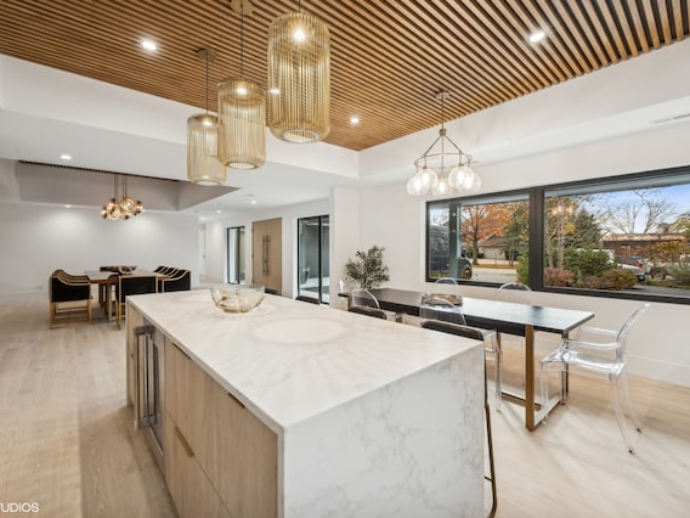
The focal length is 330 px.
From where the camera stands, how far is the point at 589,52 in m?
2.87

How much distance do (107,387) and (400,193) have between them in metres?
4.72

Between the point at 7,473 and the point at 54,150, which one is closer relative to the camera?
the point at 7,473

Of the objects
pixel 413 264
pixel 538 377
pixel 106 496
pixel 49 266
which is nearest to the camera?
pixel 106 496

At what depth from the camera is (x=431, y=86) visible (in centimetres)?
333

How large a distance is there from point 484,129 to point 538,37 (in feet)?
4.27

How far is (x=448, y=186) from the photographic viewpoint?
345cm

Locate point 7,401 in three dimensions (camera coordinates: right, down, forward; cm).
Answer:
(-283, 120, 265)

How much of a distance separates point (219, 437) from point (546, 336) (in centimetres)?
412

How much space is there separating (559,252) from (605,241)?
1.47ft

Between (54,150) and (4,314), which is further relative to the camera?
(4,314)

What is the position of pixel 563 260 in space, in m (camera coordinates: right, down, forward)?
(2.62, 0.02, 4.18)

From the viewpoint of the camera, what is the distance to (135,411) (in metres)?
2.22

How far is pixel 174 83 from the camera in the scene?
121 inches

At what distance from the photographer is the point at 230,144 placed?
1.91 m

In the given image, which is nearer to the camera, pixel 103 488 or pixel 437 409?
pixel 437 409

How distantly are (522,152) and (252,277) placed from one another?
7764mm

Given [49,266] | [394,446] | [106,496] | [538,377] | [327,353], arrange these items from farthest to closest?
[49,266] > [538,377] > [106,496] > [327,353] > [394,446]

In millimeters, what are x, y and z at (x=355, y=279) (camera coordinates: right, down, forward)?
(164, 351, 5877)

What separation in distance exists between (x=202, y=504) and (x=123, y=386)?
2397mm

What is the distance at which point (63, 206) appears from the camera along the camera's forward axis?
804 cm

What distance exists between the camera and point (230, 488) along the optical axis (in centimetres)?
101

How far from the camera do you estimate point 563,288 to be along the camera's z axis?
4.10 metres
